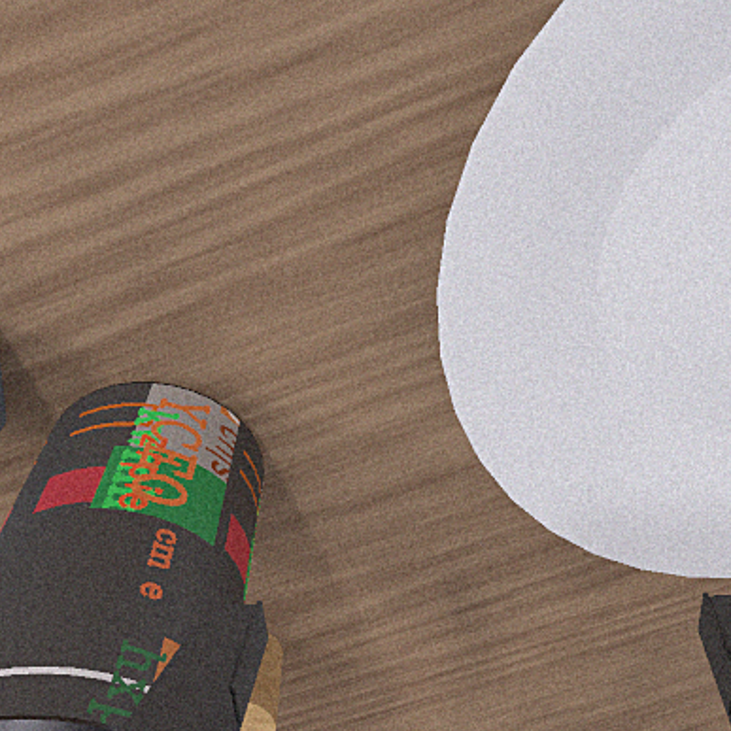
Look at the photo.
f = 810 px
| the can at (72, 614) left or right of hand | left |
| the spot at (520, 31) left or right of hand | right |
| the spot at (208, 588) left or right of hand | left |
| wrist-cam vertical offset from the tool axis to the spot at (520, 31) (millimetres) | 78 up |
